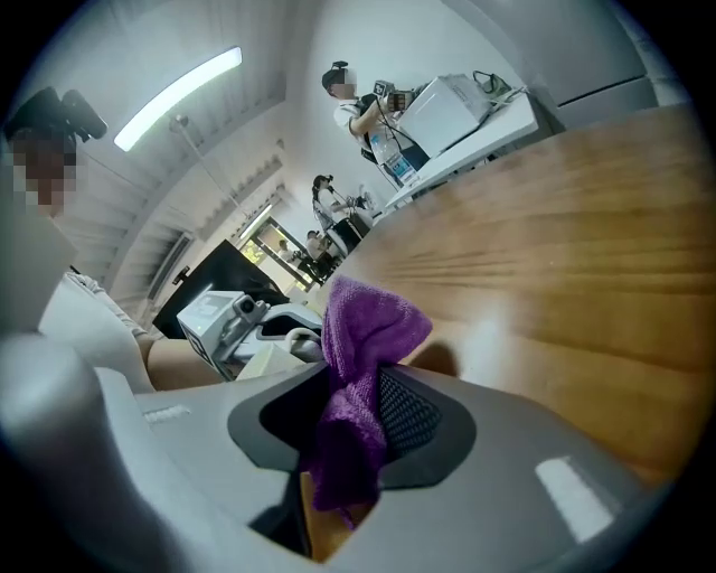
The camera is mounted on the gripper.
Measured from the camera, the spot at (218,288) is 5.0 ft away.
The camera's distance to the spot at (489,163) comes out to 0.9 ft.
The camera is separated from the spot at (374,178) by 7.2 ft.
